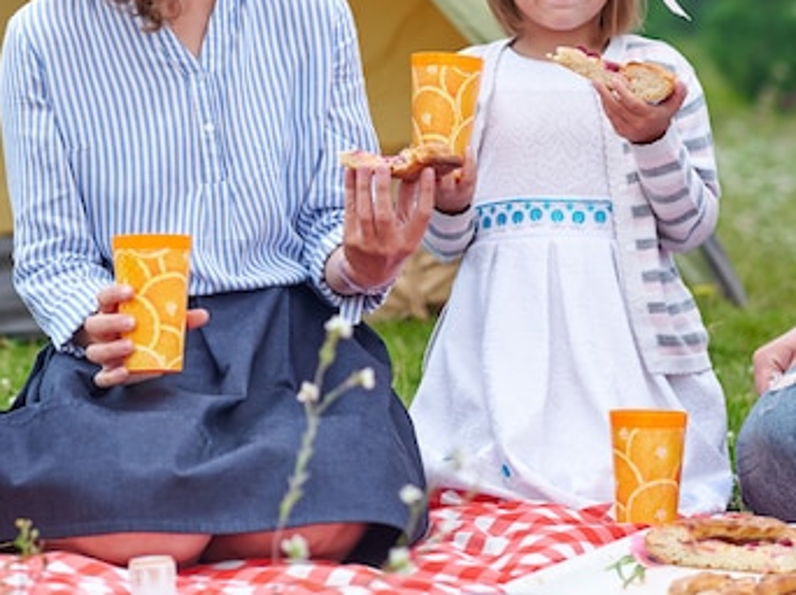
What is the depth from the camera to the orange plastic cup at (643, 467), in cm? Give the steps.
Edge pixels: (647, 408), (647, 525)
Real span across the line of sight ~ 16.9 cm
Apparent span = 525 - 408 = 117 px
Focal length ~ 2030 px
Depth = focal length * real span / apparent span = 2030 * 16.9 / 117 = 293.2 cm
